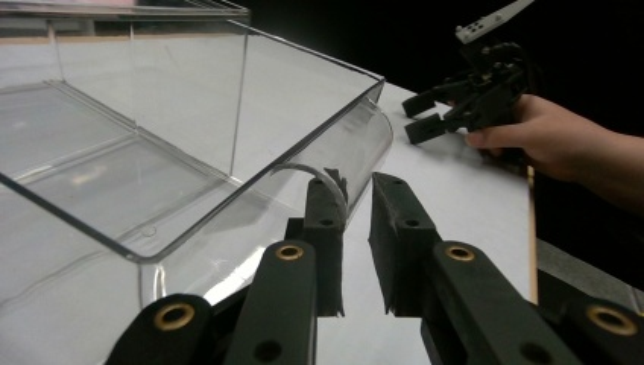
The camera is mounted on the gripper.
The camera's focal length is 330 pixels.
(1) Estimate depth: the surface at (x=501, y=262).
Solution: 24.1 centimetres
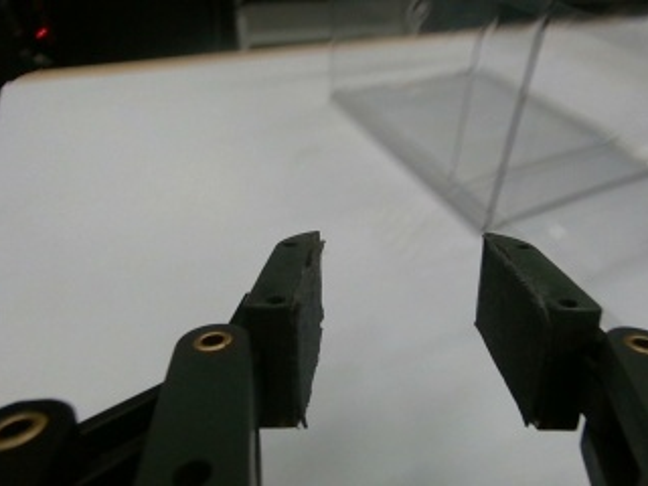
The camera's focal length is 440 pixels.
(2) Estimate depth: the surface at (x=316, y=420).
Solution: 15.2 centimetres
